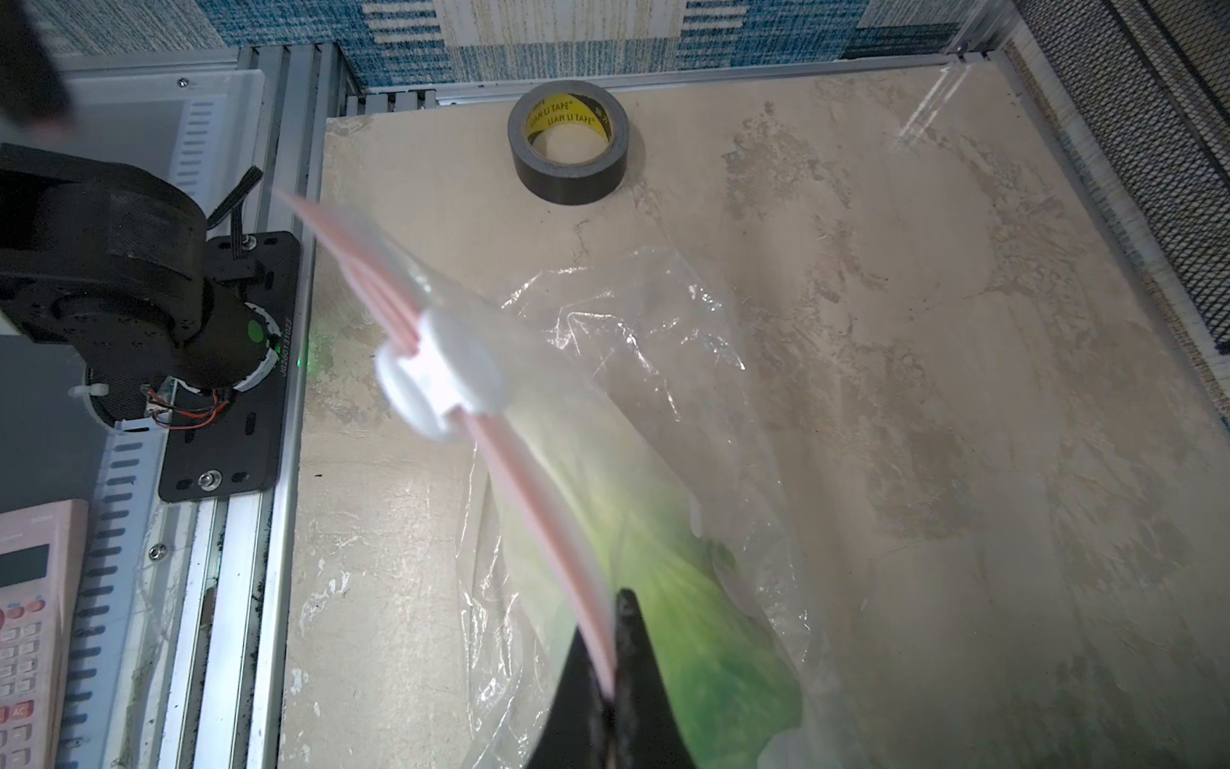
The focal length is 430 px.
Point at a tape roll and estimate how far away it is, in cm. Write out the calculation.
Location: (565, 100)
Edge pixels: (568, 81), (568, 204)
Size in pixels = 204 − 81 = 123 px
True size ≈ 11.3 cm
Depth = focal length × true size ÷ size in pixels = 430 × 11.3 ÷ 123 = 39.5 cm
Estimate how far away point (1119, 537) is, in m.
0.321
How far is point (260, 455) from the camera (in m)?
0.303
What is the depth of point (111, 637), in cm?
27.0
